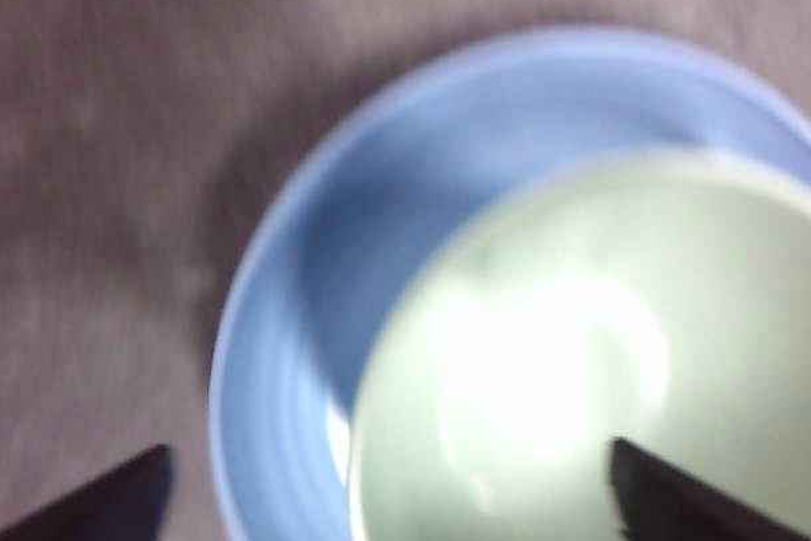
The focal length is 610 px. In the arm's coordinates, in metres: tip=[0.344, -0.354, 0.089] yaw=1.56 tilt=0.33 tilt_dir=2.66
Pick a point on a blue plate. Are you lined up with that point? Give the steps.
Blue plate: pixel (515, 107)
Where the gripper would land: (385, 433)
Offset right in the picture ≈ 0.040 m
Offset up in the picture ≈ 0.083 m
Picture right, in the arm's axes = (cos(yaw), sin(yaw)) = (cos(1.56), sin(1.56)) = (0.011, 1.000)
Picture up, in the arm's axes = (-sin(yaw), cos(yaw)) = (-1.000, 0.011)
Move = offset right × picture right + offset up × picture up = 0.040 × (0.011, 1.000) + 0.083 × (-1.000, 0.011) = (-0.083, 0.041) m
Target = tip + move = (0.344, -0.354) + (-0.083, 0.041) = (0.261, -0.313) m
Length of the move = √((-0.083)² + 0.041²) = 0.093 m
Lined up (within 0.02 m)? 0.093 ≥ 0.02, so no
